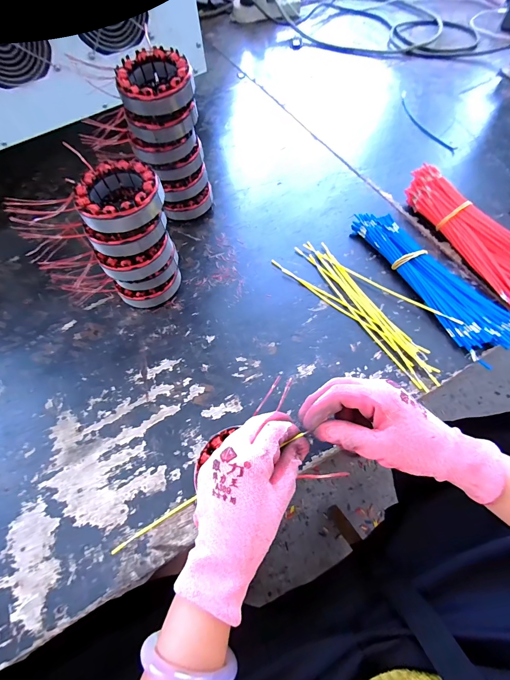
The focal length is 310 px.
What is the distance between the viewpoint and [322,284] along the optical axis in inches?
16.93

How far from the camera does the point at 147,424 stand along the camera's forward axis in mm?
357

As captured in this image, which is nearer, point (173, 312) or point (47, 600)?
point (47, 600)

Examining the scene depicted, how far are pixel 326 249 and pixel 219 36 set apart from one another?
719mm

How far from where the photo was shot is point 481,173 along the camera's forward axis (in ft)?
1.719

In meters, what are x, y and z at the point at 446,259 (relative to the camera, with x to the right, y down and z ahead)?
(0.270, -0.114, 0.436)

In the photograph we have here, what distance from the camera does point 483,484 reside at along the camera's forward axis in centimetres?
24.0

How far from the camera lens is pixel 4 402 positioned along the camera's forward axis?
0.378 metres

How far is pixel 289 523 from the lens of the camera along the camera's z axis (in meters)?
0.788

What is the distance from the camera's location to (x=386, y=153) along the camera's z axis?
0.541 m

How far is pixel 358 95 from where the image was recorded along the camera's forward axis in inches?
24.45

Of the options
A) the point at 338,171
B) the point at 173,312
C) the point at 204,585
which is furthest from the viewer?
the point at 338,171

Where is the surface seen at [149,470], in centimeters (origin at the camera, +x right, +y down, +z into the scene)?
(-11.3, 14.1, 33.2)

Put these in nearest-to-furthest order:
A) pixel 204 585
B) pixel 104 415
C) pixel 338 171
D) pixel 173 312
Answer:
pixel 204 585 < pixel 104 415 < pixel 173 312 < pixel 338 171

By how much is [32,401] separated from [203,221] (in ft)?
1.149

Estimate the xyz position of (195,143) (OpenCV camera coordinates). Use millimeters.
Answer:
(-83, -274, 431)

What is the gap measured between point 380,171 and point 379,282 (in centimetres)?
22.8

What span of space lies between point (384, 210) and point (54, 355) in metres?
0.517

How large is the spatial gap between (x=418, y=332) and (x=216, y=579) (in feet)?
1.105

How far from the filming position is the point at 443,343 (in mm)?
382

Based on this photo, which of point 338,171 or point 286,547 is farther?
point 286,547

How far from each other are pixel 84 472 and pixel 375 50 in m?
1.012

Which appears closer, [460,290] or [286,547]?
[460,290]
